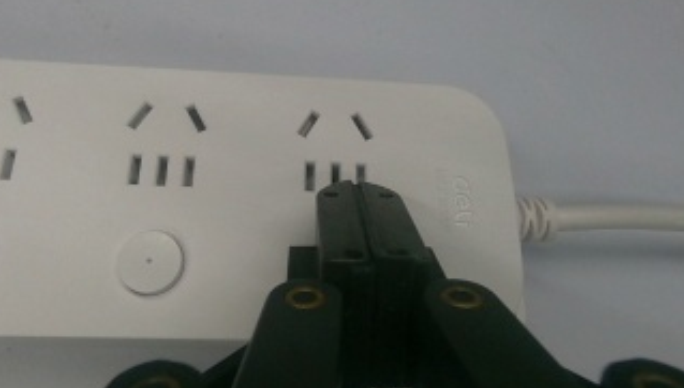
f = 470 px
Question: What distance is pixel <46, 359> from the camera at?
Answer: 11.8 cm.

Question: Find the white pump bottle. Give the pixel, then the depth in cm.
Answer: Not in frame.

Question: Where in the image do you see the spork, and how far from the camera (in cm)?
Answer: Spork not found.

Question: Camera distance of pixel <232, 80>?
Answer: 11.9 cm.

